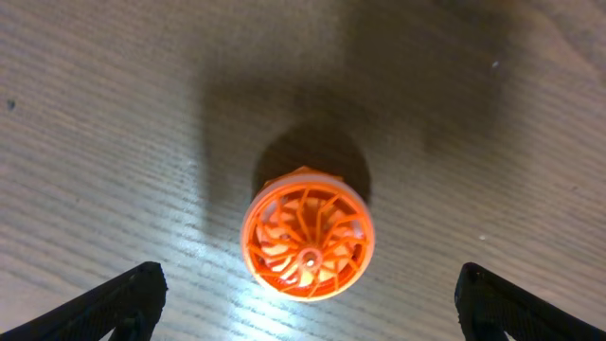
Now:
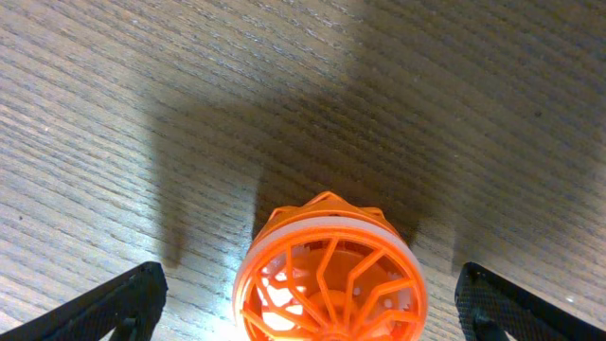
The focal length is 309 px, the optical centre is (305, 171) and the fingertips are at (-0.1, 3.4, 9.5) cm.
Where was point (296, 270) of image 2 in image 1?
[284, 214]
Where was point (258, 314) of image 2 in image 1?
[259, 247]
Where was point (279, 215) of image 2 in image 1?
[271, 180]
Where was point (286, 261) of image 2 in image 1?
[276, 207]
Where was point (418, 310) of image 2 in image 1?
[366, 236]
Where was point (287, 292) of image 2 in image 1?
[278, 229]
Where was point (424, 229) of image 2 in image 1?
[374, 191]
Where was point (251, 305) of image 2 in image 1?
[253, 240]
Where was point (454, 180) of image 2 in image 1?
[391, 155]
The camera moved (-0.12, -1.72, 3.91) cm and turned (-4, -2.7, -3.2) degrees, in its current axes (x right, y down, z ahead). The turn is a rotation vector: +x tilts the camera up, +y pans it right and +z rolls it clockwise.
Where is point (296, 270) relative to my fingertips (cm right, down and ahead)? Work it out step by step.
In image 1: (284, 214)
Lens distortion: small
Corrected for the turn = (284, 214) rotated by (4, 2.7, 3.2) degrees = (297, 191)
Shift in y = 191 - 270 = -79 px
Pixels from centre = 191 - 171 = 20 px
Depth = (focal length * move down - pixels from centre * move ahead) / shift = (309 * (-1.72) - 20 * 3.91) / (-79) = (-531.48 - 78.2) / (-79) = -609.68 / (-79) = 7.7 cm
Right of the camera = (x - centre x) * depth / focal length = (296 - 305) * 7.7 / 309 = -0.2 cm
Down from the camera = (y - centre y) * depth / focal length = (270 - 171) * 7.7 / 309 = 2.5 cm
From the fingertips = (right, down, depth) - fingertips = (-0.2, 2.5, 7.7) - (-0.1, 3.4, 9.5) = (-0.1, -0.9, -1.8) cm
Would closing now pinch that exact spot? maybe
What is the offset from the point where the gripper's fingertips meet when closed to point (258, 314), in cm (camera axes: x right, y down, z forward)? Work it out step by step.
In image 1: (259, 247)
Lens distortion: small
Corrected for the turn = (259, 247) rotated by (4, 2.7, 3.2) degrees = (271, 222)
Shift in y = 222 - 314 = -92 px
Pixels from centre = 222 - 171 = 51 px
Depth = (focal length * move down - pixels from centre * move ahead) / shift = (309 * (-1.72) - 51 * 3.91) / (-92) = (-531.48 - 199.41) / (-92) = -730.89 / (-92) = 7.9 cm
Right of the camera = (x - centre x) * depth / focal length = (258 - 305) * 7.9 / 309 = -1.2 cm
Down from the camera = (y - centre y) * depth / focal length = (314 - 171) * 7.9 / 309 = 3.7 cm
From the fingertips = (right, down, depth) - fingertips = (-1.2, 3.7, 7.9) - (-0.1, 3.4, 9.5) = (-1.1, 0.3, -1.6) cm
Would closing now pinch that exact spot? yes
